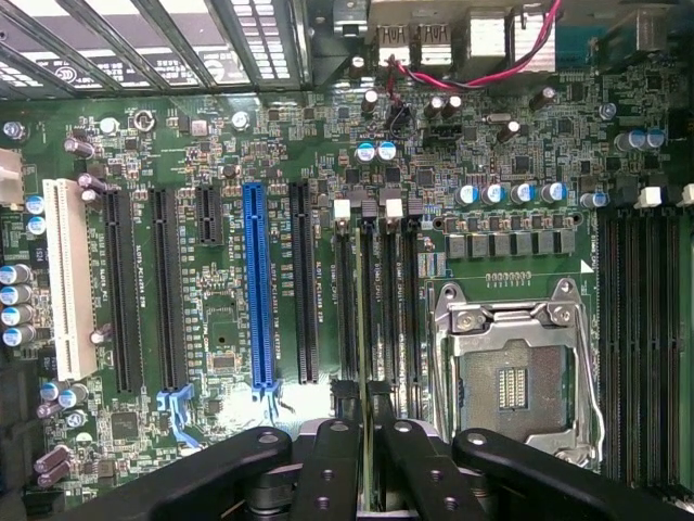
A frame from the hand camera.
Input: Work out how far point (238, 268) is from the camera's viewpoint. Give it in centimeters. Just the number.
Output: 19.7
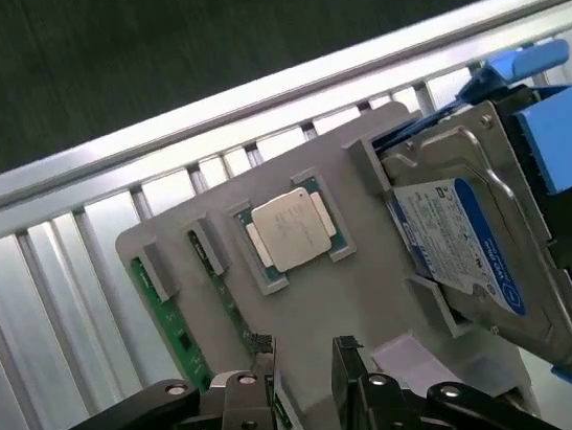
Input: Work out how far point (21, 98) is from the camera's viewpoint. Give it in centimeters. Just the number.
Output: 108.0
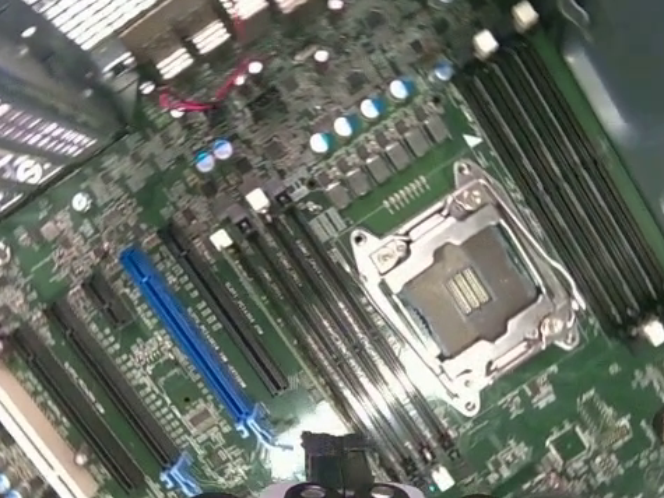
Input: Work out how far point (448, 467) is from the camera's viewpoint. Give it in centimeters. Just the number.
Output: 25.6
